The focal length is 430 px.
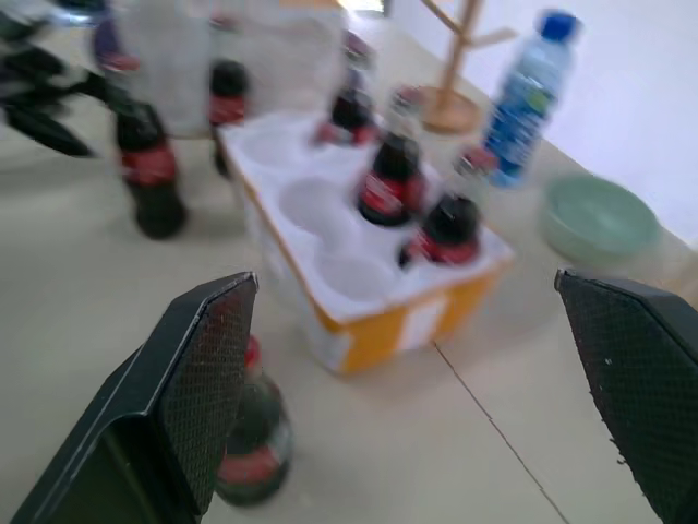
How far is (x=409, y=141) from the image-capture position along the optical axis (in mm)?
343

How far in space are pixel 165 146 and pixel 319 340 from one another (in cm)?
23.7

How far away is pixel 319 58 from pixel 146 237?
0.283 meters

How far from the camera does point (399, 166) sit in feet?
1.144

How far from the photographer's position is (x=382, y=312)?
31.0 centimetres

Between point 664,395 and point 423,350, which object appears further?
point 423,350

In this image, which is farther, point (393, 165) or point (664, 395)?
point (393, 165)

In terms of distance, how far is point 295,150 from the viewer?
418mm

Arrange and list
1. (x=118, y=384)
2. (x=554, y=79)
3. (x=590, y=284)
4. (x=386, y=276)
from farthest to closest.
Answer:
(x=554, y=79) → (x=386, y=276) → (x=590, y=284) → (x=118, y=384)

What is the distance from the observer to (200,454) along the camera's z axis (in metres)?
0.068

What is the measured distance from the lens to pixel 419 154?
1.164ft

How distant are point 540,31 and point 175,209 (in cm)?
44.2

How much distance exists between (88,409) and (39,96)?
0.458 metres

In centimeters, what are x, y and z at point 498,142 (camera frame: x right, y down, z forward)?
(19.6, -15.0, 54.2)

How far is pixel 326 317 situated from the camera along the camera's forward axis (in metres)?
0.305

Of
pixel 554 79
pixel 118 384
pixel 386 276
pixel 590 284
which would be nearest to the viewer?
pixel 118 384

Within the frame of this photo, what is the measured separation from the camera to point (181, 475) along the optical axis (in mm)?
63

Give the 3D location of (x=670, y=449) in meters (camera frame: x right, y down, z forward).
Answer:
(0.050, 0.029, 0.065)

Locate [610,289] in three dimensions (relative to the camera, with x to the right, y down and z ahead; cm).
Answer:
(5.1, 0.6, 8.2)

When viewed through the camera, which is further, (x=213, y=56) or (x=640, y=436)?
(x=213, y=56)

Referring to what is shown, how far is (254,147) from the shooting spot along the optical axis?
40.8cm

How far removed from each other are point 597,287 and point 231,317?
0.074m

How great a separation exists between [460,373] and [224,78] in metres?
0.370
